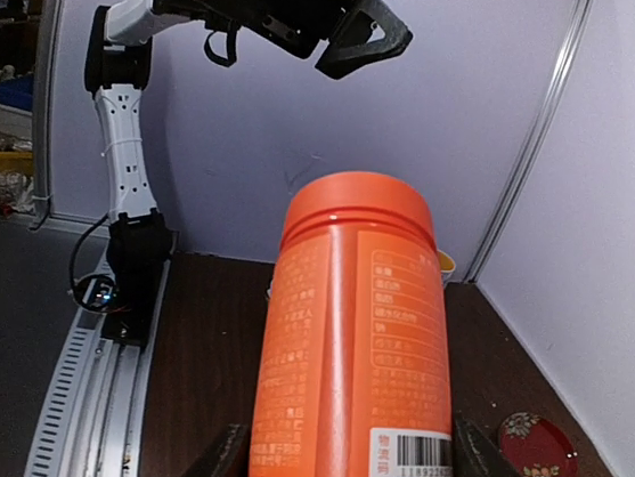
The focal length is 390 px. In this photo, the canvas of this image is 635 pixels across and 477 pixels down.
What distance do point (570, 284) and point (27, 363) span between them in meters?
0.929

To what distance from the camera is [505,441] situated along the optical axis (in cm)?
48.0

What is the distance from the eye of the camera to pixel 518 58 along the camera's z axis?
69.4cm

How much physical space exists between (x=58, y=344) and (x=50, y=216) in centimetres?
34.5

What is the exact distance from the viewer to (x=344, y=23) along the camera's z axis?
0.729 feet

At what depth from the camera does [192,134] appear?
2.177 feet

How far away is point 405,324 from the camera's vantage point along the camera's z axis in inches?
3.17

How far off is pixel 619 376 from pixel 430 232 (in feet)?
2.244

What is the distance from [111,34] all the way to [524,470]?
825mm

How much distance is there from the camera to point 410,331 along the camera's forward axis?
80 mm

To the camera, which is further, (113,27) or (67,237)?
(67,237)

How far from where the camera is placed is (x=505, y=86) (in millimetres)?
723

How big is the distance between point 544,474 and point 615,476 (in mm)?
193

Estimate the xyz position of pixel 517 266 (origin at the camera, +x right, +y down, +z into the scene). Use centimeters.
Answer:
(46.3, 6.6, 81.6)

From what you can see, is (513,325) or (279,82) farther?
(513,325)

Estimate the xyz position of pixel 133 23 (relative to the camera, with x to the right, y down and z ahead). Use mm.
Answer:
(-216, -246, 366)

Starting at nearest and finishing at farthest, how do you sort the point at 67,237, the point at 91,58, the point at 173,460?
the point at 173,460 → the point at 91,58 → the point at 67,237

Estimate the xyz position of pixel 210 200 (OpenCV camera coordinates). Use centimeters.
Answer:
(-20.9, -7.4, 73.4)

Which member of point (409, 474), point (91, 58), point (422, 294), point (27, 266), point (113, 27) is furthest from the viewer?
point (27, 266)

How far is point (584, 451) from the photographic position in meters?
0.480

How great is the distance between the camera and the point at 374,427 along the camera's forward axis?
0.066 metres

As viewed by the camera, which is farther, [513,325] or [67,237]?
[513,325]

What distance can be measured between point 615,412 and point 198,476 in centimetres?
74.1
